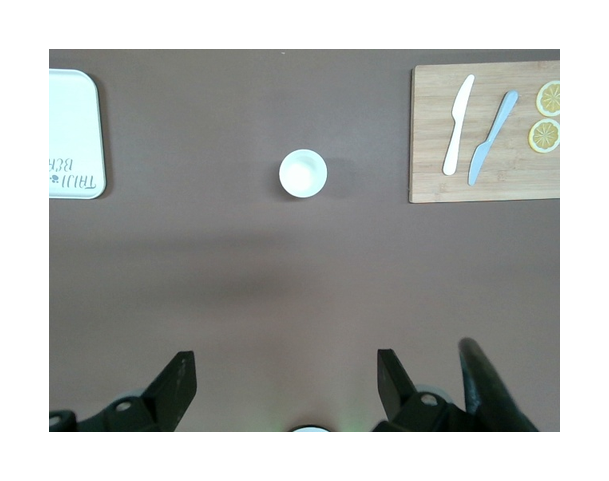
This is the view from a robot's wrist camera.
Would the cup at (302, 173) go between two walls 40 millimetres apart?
No.
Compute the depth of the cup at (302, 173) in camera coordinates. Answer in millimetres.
522 millimetres.
